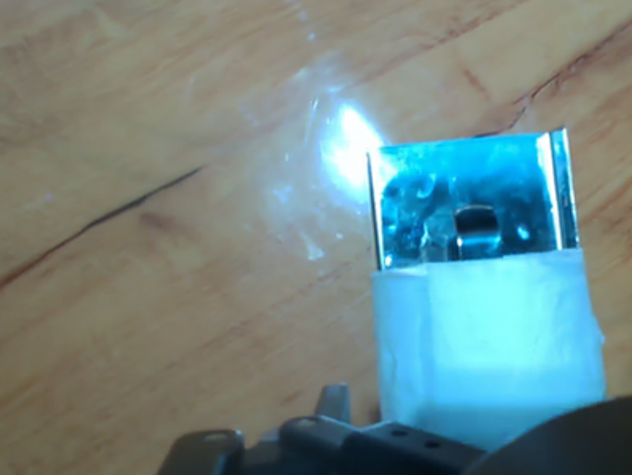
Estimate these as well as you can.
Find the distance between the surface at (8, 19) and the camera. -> 15.6 inches.
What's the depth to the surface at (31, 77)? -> 15.5 inches.
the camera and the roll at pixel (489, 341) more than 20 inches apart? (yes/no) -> No.
